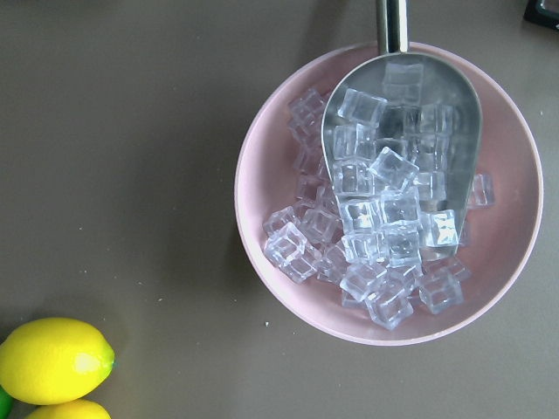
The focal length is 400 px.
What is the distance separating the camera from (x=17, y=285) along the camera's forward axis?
0.37m

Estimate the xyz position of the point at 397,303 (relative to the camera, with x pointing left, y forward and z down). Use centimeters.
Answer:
(-8.1, 27.9, 6.6)

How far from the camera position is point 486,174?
11.90 inches

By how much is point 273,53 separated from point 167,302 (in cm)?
24.5

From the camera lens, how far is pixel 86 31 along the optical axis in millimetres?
373

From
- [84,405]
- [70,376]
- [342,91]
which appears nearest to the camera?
[342,91]

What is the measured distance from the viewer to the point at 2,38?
376 mm

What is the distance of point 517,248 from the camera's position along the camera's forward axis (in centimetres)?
26.7

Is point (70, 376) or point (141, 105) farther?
point (141, 105)

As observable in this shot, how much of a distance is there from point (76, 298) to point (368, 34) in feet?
1.17

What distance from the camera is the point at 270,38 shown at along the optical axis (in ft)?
1.20

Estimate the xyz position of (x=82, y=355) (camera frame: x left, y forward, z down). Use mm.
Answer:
(156, 318, 117)

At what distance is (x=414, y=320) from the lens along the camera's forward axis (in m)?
0.28

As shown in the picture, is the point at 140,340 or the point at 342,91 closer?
the point at 342,91

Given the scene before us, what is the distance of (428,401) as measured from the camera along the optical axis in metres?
0.35

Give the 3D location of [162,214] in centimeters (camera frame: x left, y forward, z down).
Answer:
(10.7, 36.7, 0.6)

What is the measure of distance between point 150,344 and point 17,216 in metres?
0.17

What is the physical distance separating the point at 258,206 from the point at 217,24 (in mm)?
184

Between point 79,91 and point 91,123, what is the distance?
3.2 cm

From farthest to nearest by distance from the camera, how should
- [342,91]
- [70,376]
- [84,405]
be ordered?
[84,405]
[70,376]
[342,91]

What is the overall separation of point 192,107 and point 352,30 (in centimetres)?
16.0

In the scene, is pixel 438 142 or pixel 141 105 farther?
pixel 141 105

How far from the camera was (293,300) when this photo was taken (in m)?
0.27
